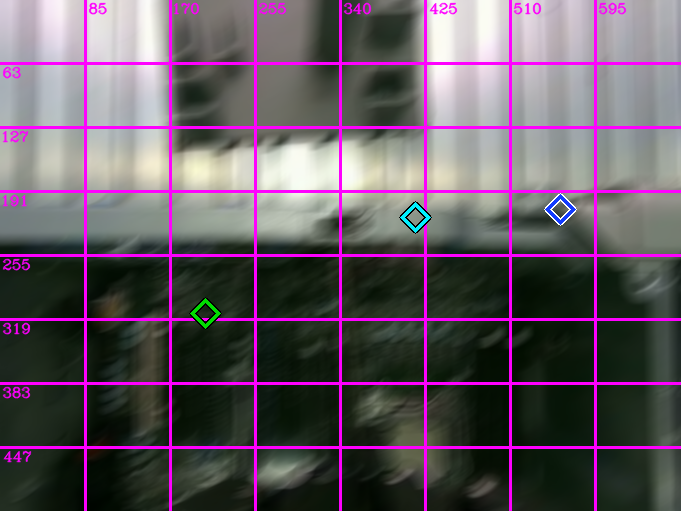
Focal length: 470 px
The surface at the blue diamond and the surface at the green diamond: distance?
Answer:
25.2 centimetres
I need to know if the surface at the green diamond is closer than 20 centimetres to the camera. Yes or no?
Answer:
no
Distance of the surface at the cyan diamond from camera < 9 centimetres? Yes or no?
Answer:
no
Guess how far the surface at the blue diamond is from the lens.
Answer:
24.1 centimetres
